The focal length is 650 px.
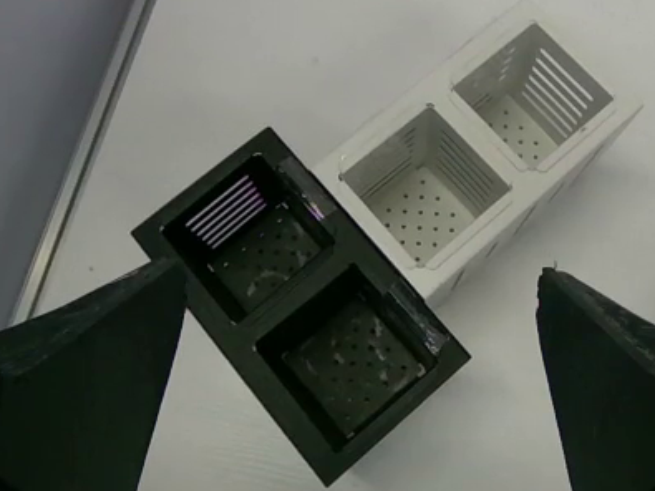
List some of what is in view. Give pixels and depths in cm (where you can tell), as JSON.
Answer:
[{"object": "perforated black organizer", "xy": [300, 334]}, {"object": "slotted white organizer", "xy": [483, 151], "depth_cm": 39.0}]

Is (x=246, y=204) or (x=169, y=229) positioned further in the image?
(x=246, y=204)

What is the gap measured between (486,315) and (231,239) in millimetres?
202

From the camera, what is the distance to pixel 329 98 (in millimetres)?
549

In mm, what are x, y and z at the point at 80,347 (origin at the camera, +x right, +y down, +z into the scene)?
(-38, 16, 104)

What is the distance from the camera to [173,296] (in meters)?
0.149

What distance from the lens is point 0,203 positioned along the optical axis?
528mm

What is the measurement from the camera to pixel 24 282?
0.555 meters

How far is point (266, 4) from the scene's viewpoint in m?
0.575

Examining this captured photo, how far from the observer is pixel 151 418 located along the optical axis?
0.137m

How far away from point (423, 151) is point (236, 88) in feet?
0.596

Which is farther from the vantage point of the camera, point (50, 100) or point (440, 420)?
point (50, 100)

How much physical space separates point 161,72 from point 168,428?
0.964 feet

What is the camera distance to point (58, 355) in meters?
0.098

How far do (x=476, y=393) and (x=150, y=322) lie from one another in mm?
392

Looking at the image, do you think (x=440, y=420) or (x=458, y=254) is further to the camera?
(x=440, y=420)

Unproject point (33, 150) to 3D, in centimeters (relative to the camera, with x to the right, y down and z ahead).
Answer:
(-24.0, -7.9, 55.1)

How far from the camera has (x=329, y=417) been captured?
458 mm
